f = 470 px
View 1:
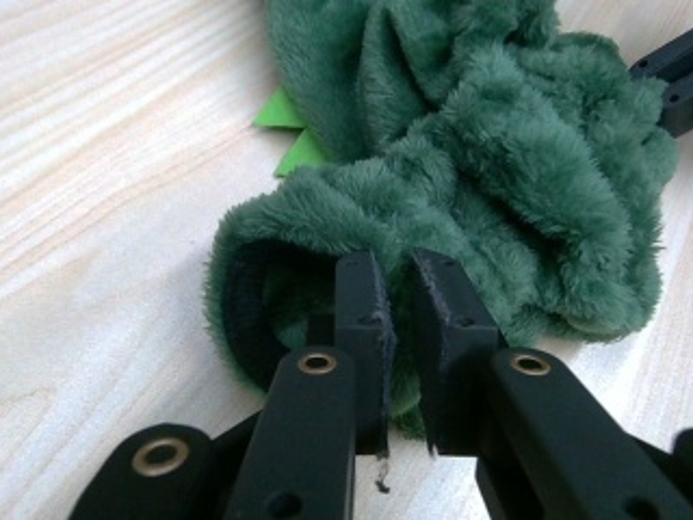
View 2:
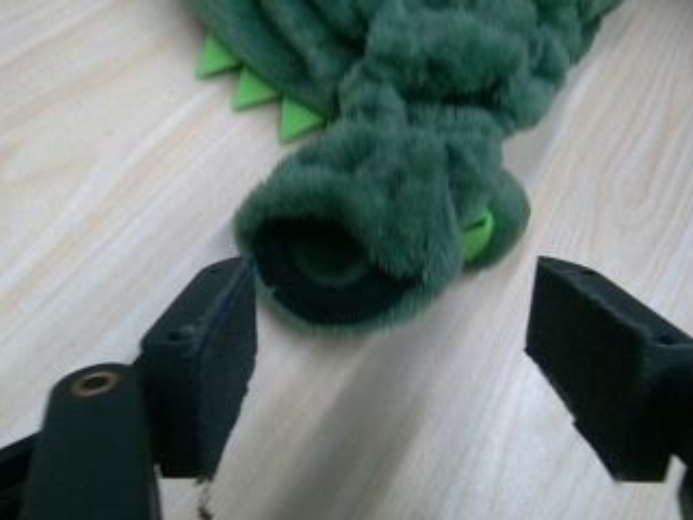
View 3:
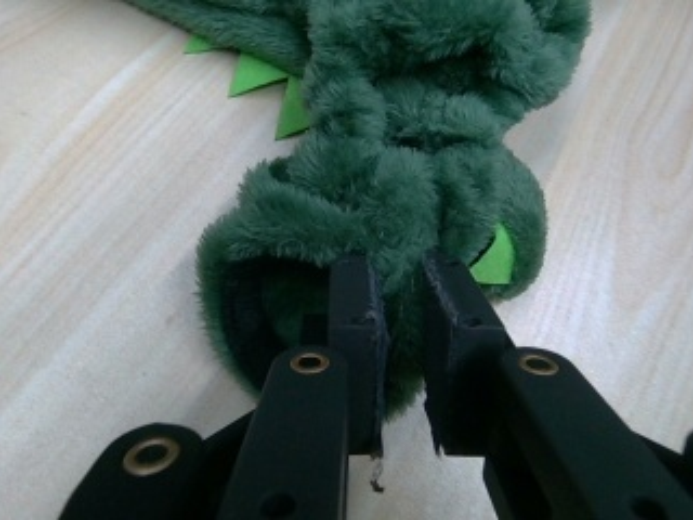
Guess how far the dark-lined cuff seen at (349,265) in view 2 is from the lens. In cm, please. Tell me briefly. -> Estimated at 13.1 cm.
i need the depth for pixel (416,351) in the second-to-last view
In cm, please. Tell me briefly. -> Roughly 14.1 cm.
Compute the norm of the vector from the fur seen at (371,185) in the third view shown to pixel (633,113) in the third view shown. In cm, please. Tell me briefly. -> Approximately 12.3 cm.
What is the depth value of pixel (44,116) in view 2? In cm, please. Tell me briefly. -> Somewhere near 16.3 cm.
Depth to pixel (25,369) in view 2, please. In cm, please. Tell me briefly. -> Close to 12.5 cm.
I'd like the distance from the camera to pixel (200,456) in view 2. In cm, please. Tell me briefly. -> 6.8 cm or so.
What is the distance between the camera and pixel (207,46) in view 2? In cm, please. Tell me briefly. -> About 18.3 cm.
